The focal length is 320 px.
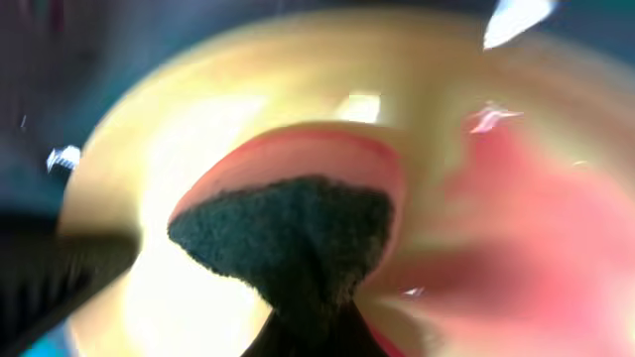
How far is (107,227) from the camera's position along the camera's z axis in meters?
0.110

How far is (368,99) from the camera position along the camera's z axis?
0.260 ft

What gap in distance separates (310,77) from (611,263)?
0.279ft

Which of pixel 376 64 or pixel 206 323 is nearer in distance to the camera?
pixel 376 64

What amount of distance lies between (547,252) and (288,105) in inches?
2.99

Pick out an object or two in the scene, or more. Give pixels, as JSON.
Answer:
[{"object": "dark-faced sponge", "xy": [288, 233]}]

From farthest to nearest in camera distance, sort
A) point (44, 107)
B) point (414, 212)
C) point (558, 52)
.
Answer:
point (44, 107) > point (414, 212) > point (558, 52)

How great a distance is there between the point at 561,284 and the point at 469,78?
58mm

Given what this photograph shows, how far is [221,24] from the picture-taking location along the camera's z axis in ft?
0.277

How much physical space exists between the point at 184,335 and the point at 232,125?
0.085 m

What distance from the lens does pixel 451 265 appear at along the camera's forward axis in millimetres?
89

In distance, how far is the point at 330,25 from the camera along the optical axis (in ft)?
0.246

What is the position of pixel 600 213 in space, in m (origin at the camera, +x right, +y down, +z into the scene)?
(0.066, 0.008, 0.074)

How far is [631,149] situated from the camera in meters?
0.067

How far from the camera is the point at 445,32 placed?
0.069 meters

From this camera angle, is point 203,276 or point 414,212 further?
point 203,276

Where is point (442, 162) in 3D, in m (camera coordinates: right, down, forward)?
(0.032, -0.004, 0.080)

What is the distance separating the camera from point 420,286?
93 millimetres
